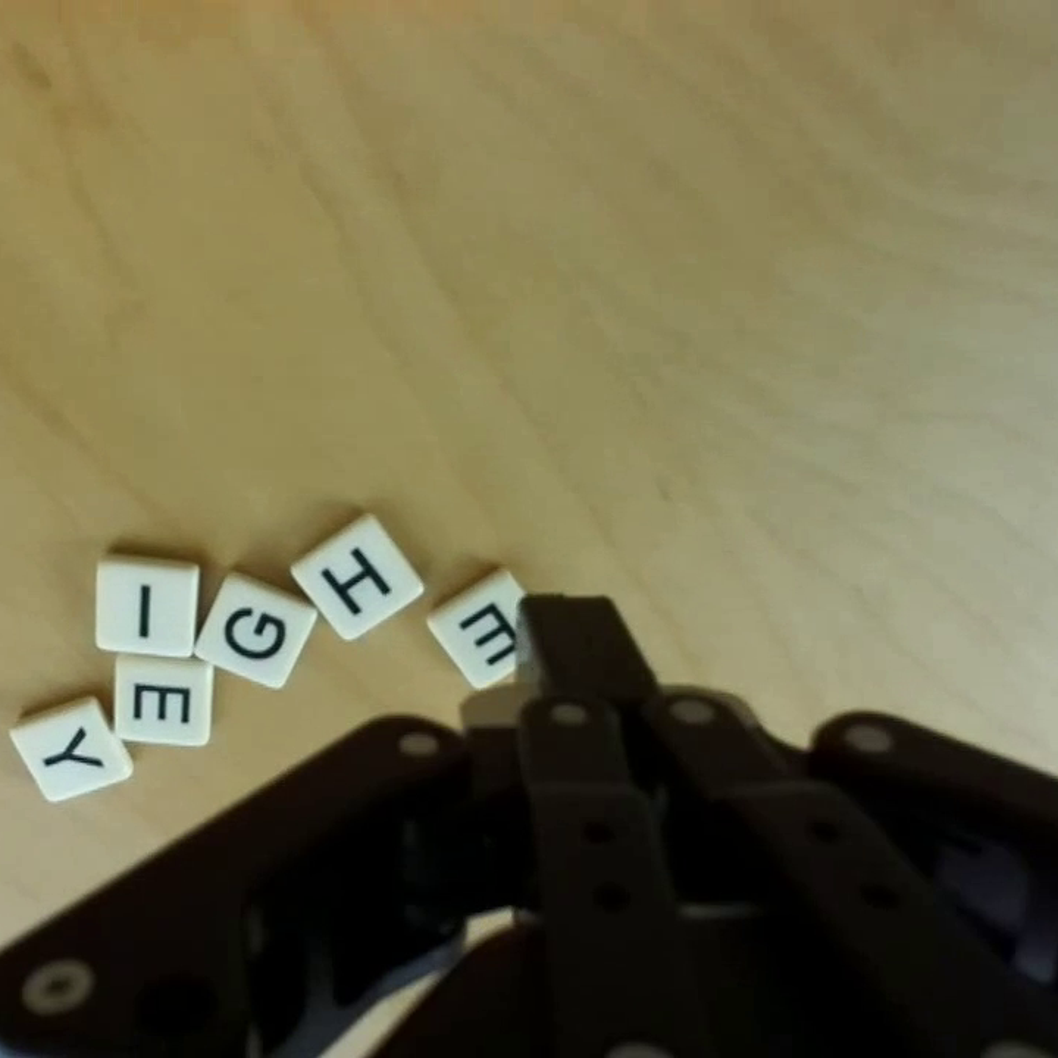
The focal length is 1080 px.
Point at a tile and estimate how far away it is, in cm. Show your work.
Position in the image: (260, 622)
Opposite edges: (211, 611), (299, 651)
Span in the image = √((299 - 211)² + (651 - 611)²) = 97 px
True span ≈ 1.9 cm
Distance = focal length · true span / span in the image = 1080 · 1.9 / 97 = 21.2 cm
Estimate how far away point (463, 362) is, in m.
0.192
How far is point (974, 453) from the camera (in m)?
0.197
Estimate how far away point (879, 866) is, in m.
0.093
